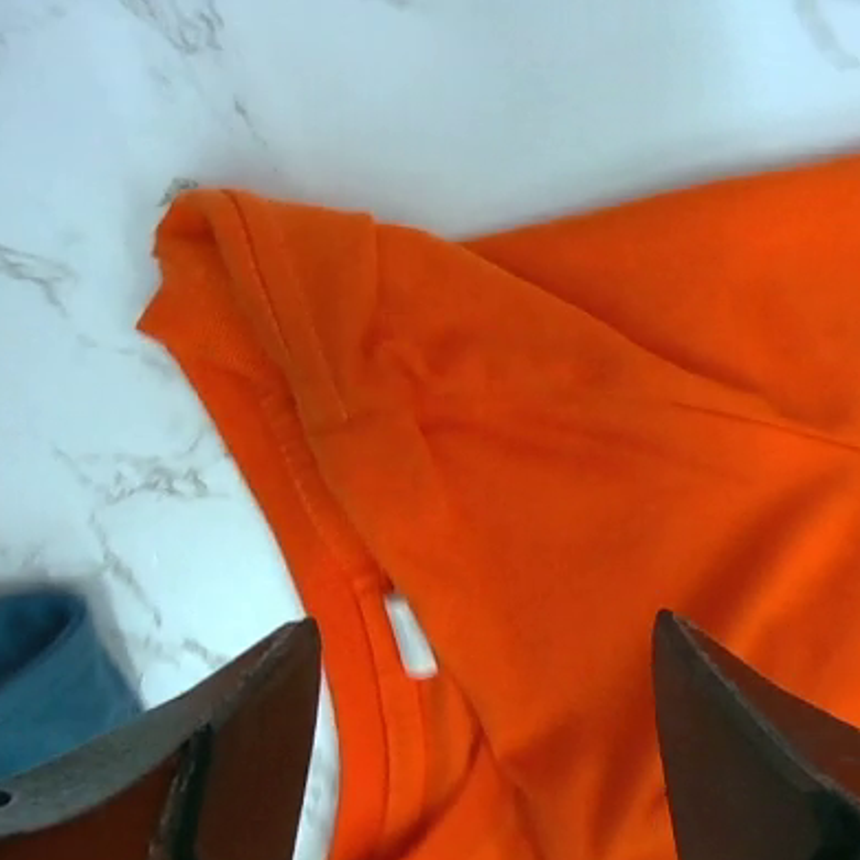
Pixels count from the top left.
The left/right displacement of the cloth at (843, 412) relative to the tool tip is 10 centimetres right.
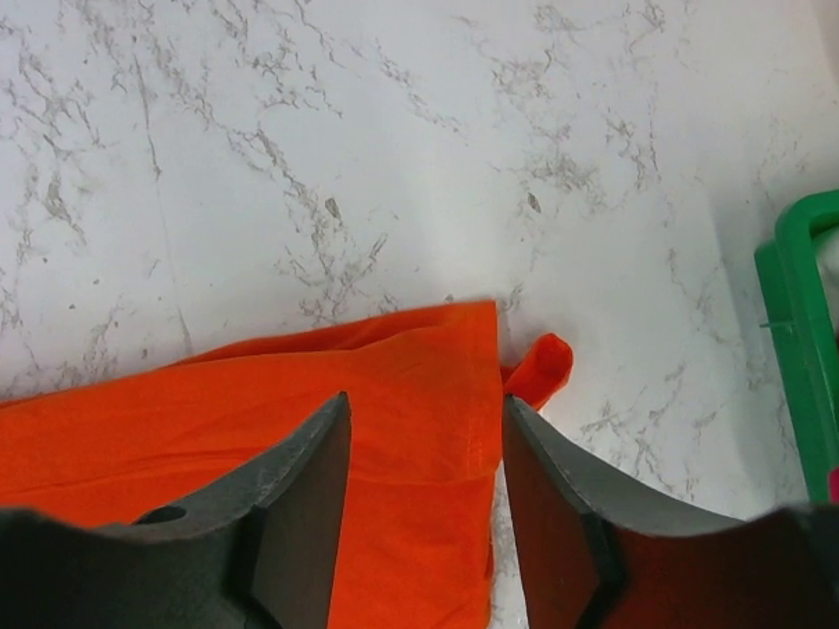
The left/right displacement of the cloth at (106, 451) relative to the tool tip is 20 centimetres left.
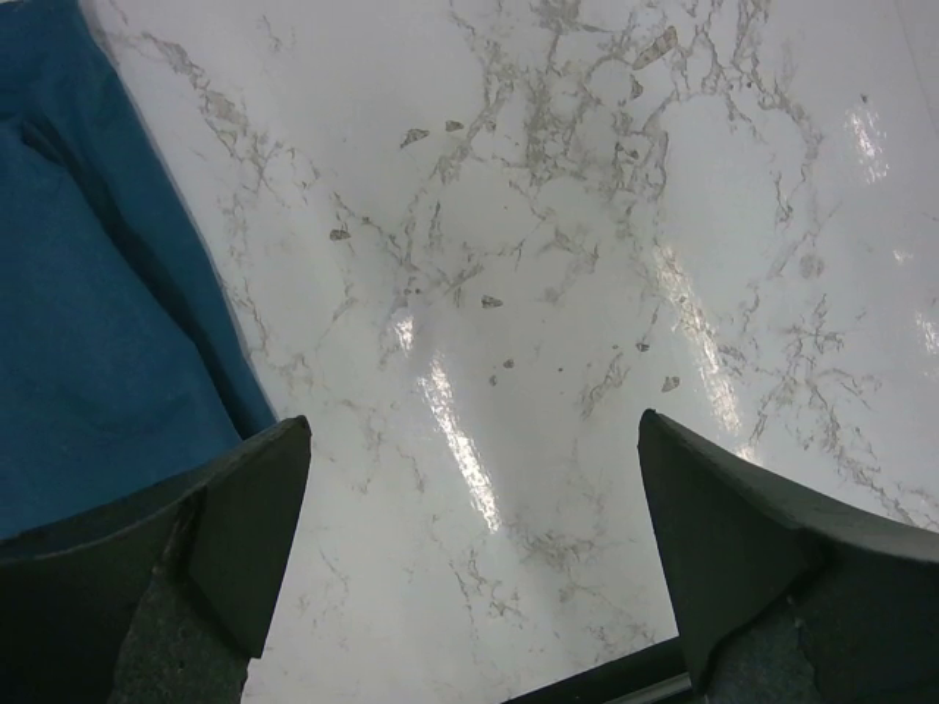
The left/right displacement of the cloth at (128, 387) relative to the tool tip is 17 centimetres left.
